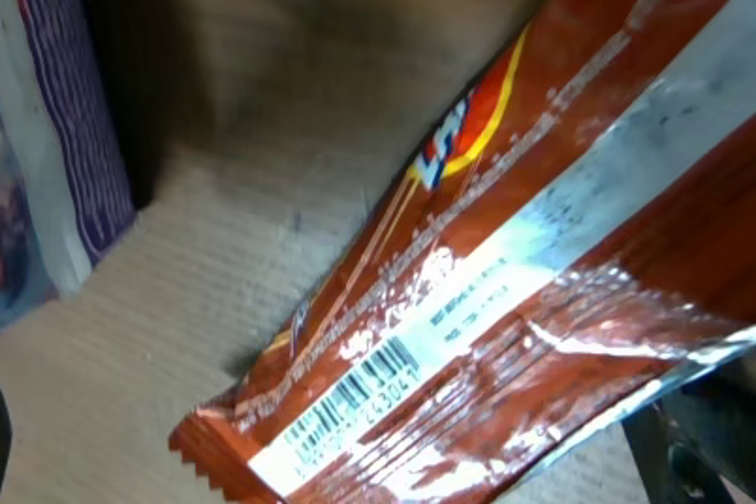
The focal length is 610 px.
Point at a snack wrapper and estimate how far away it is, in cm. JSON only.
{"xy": [642, 207], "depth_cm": 7.5}
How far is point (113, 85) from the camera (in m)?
0.125
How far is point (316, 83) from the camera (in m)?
0.104
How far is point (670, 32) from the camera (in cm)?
6.9
